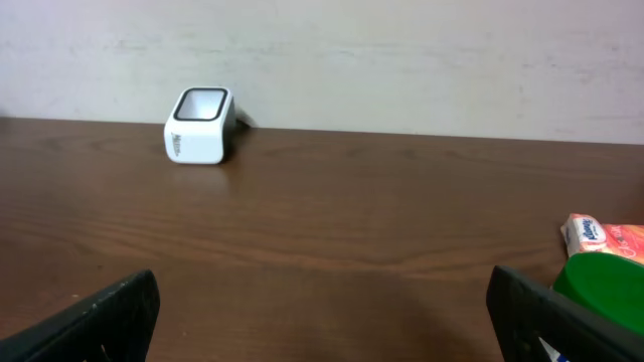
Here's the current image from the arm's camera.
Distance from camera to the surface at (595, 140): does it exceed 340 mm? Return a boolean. True
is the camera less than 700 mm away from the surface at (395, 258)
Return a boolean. True
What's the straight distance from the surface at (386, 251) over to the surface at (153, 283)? 283 mm
